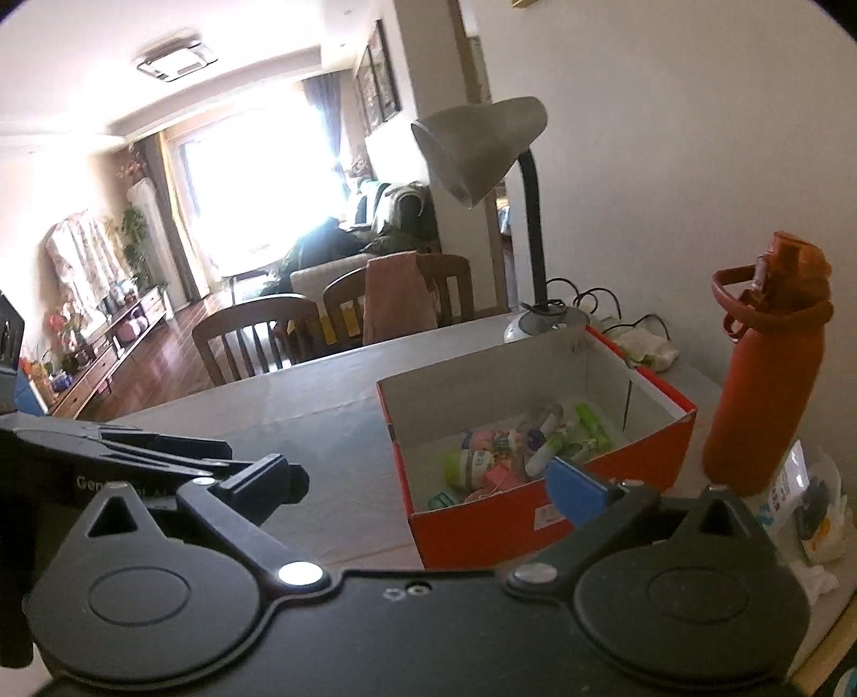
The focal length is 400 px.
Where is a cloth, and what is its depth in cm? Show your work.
Location: (400, 303)
Opposite edges: (365, 302), (428, 290)
Size in the image = √((428 - 365)² + (302 - 290)²) = 64 px
Actual size ≈ 18.7 cm
Depth = focal length · actual size / size in the image = 400 · 18.7 / 64 = 116.9 cm
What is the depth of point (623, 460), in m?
0.285
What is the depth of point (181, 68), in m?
2.319
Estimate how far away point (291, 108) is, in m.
3.824
